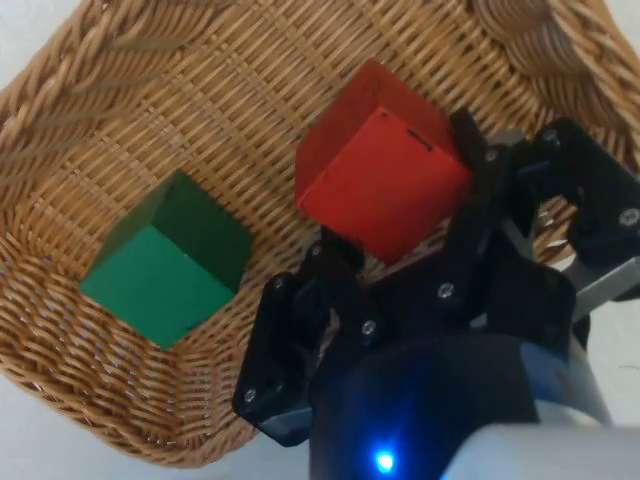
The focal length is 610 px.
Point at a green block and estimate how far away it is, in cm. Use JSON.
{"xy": [170, 265], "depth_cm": 25.4}
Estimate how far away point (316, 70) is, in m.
0.264
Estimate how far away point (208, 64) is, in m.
0.265
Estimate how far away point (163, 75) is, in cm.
26.8
